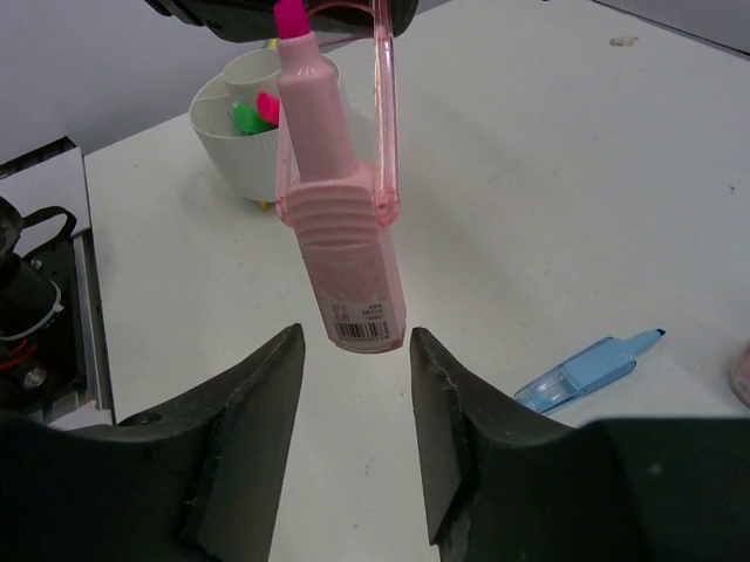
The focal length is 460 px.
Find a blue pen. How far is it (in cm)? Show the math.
Position in the image: (605, 362)
Edge pixels: (582, 350), (601, 386)
Span in the image = √((601 - 582)² + (386 - 350)²) = 41 px
Actual span ≈ 2.6 cm
Distance = focal length × actual span / span in the image = 460 × 2.6 / 41 = 29.2 cm
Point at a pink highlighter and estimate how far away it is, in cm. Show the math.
Position in the image: (340, 207)
Edge pixels: (277, 179), (395, 173)
Span in the image = √((395 - 277)² + (179 - 173)²) = 118 px
Actual span ≈ 2.6 cm
Distance = focal length × actual span / span in the image = 460 × 2.6 / 118 = 10.1 cm
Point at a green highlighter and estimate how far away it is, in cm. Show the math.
Position in the image: (246, 117)
Edge pixels: (232, 106), (260, 132)
Span in the image = √((260 - 232)² + (132 - 106)²) = 38 px
Actual span ≈ 3.0 cm
Distance = focal length × actual span / span in the image = 460 × 3.0 / 38 = 36.3 cm
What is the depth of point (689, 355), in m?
0.30
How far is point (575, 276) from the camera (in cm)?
35.7
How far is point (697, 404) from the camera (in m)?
0.28
